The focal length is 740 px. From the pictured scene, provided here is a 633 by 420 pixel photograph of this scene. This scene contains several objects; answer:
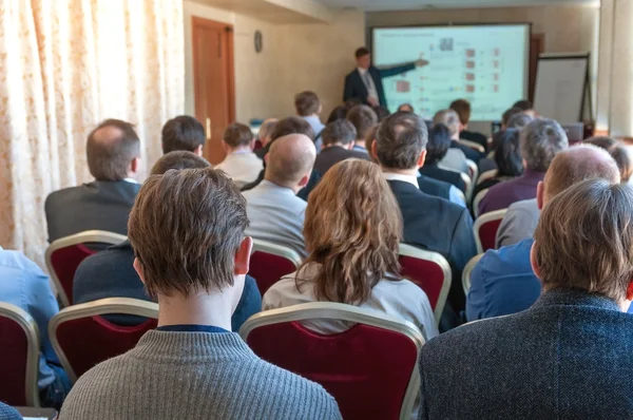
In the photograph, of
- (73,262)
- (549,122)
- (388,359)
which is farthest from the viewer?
(549,122)

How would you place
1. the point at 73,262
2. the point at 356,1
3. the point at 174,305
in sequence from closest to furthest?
the point at 174,305 < the point at 73,262 < the point at 356,1

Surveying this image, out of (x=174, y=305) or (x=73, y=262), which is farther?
(x=73, y=262)

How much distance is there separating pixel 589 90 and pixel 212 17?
5747 millimetres

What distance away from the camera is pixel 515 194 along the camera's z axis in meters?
3.78

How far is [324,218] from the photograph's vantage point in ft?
7.29

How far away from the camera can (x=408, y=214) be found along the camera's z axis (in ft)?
9.88

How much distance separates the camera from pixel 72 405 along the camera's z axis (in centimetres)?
122

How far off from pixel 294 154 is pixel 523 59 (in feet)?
28.6

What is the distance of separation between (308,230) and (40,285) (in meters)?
0.92

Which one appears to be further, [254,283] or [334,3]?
[334,3]

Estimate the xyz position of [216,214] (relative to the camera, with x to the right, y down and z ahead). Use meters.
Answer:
(-0.17, 0.01, 1.28)

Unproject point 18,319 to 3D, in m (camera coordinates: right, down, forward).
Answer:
(-0.81, 0.30, 2.01)

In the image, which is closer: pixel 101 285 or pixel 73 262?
pixel 101 285

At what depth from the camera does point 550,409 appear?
4.05 ft

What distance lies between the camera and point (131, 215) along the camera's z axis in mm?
1330

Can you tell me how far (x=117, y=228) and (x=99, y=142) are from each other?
461mm

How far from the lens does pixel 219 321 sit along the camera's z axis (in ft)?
4.14

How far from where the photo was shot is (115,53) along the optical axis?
18.1ft

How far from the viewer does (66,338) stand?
6.70 feet

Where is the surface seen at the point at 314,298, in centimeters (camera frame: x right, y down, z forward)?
(0, 25, 214)

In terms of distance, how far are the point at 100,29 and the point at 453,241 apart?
3445 millimetres

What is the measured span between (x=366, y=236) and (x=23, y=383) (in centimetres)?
108
